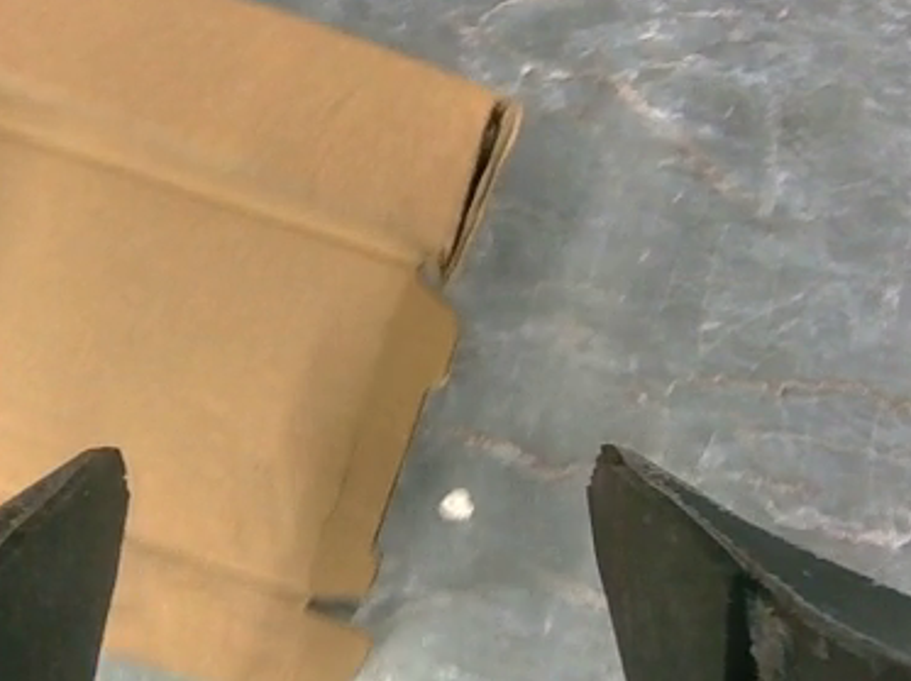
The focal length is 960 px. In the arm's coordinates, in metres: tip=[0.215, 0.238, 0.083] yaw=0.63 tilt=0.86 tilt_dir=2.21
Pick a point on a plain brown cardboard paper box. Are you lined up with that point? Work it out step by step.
Plain brown cardboard paper box: pixel (155, 218)
Where the gripper would land if lowered straight down: (360, 428)
Error right in the picture ≈ -0.046 m
Error up in the picture ≈ 0.049 m
Picture right, in the arm's axes = (cos(yaw), sin(yaw)) = (cos(0.63), sin(0.63)) = (0.808, 0.589)
Picture up, in the arm's axes = (-sin(yaw), cos(yaw)) = (-0.589, 0.808)
Move = error right × picture right + error up × picture up = -0.046 × (0.808, 0.589) + 0.049 × (-0.589, 0.808) = (-0.066, 0.012) m
Goal = tip + move = (0.215, 0.238) + (-0.066, 0.012) = (0.149, 0.250) m
Distance to move = √((-0.066)² + 0.012²) = 0.067 m
Lined up (within 0.02 m)? 0.067 ≥ 0.02, so no
